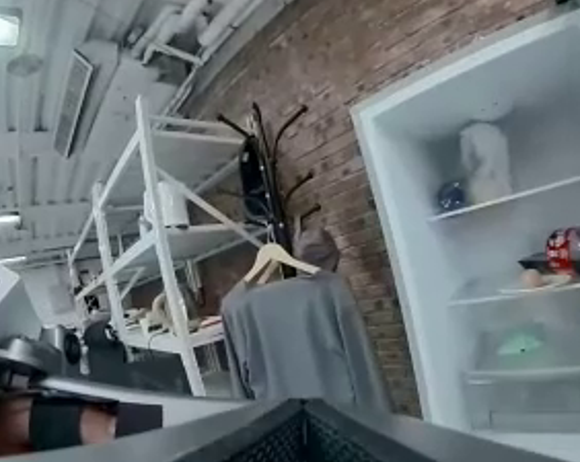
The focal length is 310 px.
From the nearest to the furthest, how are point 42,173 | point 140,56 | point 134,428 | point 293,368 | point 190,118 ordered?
point 134,428 < point 293,368 < point 140,56 < point 190,118 < point 42,173

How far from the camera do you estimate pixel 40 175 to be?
3.057 m

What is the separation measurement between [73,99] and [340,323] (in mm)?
2292

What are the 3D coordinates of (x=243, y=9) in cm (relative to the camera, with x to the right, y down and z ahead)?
(-23.8, -111.8, 139.3)

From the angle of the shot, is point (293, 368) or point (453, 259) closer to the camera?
point (453, 259)

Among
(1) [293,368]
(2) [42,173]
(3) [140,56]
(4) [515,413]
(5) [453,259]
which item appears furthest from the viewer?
(2) [42,173]

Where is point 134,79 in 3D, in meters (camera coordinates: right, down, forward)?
(-1.010, -1.002, 1.831)

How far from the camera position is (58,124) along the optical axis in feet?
6.979

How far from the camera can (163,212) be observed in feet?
3.849

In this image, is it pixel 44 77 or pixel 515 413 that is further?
pixel 44 77

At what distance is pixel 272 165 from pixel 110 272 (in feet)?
4.512

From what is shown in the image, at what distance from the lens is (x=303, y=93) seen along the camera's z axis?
4.710 ft

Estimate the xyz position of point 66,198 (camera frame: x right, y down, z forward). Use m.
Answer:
(-3.069, -0.498, 3.793)

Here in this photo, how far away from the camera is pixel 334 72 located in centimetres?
130.0

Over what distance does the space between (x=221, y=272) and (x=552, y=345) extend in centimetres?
186.0

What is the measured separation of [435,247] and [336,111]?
859 mm

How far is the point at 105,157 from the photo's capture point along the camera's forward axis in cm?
267.5

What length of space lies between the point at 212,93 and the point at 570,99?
1.948 metres

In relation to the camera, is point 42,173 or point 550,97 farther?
point 42,173

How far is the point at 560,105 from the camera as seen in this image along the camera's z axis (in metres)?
0.605

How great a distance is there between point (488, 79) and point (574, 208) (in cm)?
46.2

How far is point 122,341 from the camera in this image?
5.480ft

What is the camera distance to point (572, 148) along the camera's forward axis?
2.057ft
